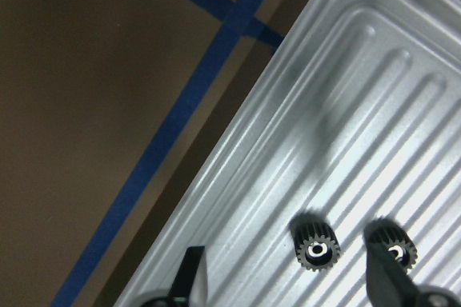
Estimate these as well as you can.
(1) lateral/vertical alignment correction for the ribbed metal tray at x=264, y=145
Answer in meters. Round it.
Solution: Left 0.01 meters and up 0.05 meters.
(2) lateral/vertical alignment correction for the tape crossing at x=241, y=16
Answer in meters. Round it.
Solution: Left 0.02 meters and up 0.11 meters.
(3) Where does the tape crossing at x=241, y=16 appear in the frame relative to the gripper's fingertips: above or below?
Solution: Above.
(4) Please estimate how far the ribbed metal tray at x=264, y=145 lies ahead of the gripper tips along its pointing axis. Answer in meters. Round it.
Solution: Approx. 0.02 meters.
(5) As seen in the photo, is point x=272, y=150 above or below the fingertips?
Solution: Above.
